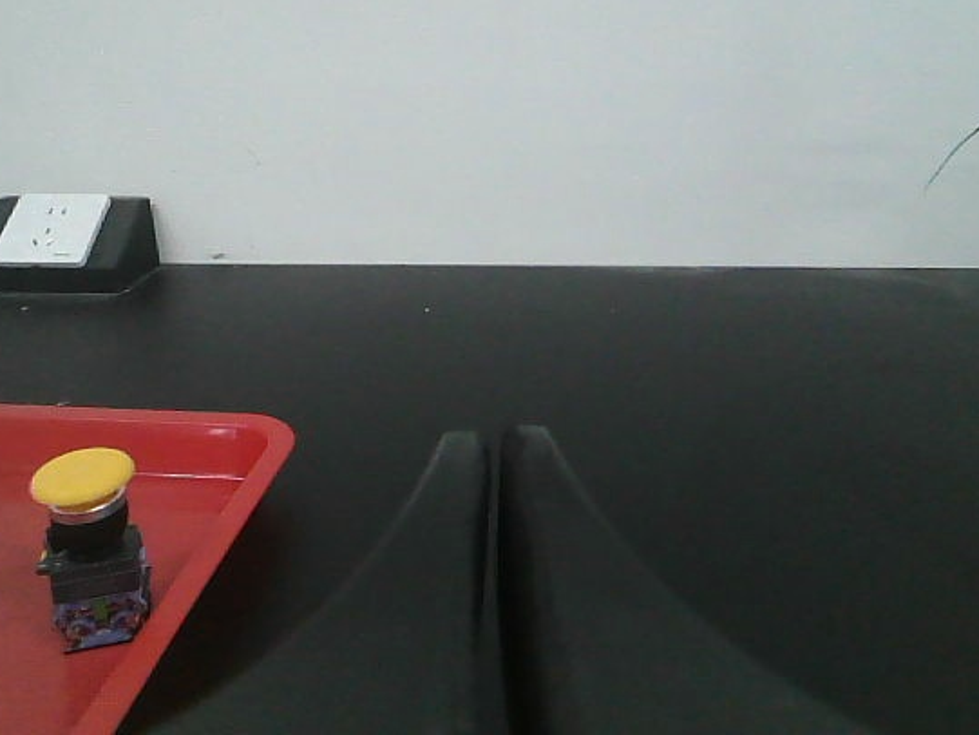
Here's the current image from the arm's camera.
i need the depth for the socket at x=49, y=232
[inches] 32.9 in
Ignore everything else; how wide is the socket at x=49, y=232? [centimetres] 8.9 cm
